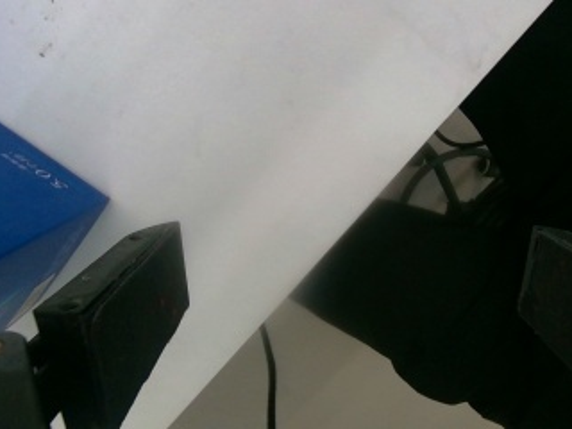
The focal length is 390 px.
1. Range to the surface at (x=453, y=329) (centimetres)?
38.0
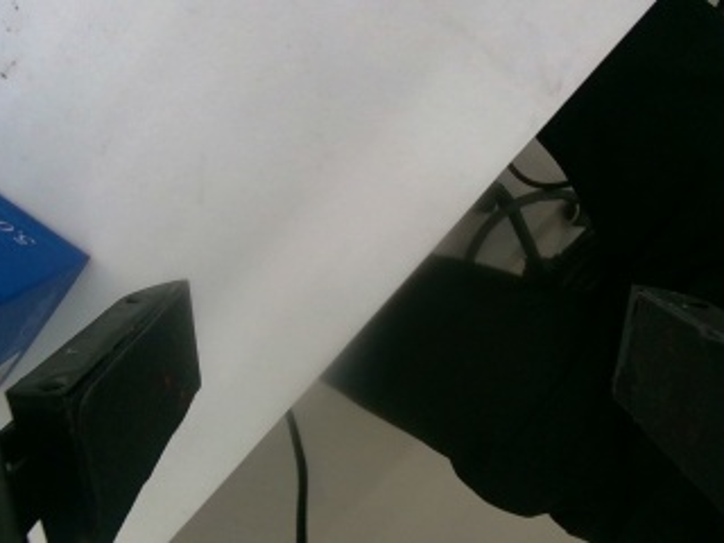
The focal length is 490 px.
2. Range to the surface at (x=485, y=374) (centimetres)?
39.9
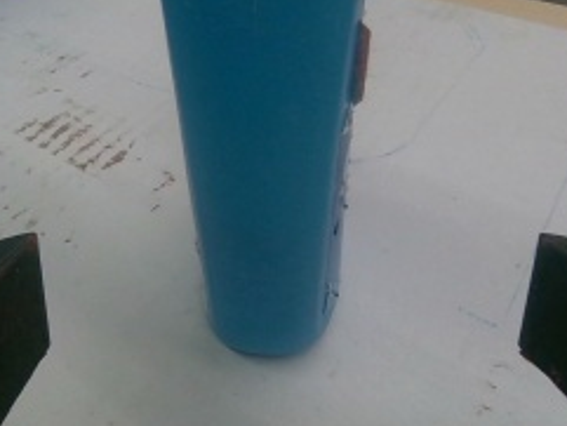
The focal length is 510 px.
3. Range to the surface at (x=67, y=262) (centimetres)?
22.4
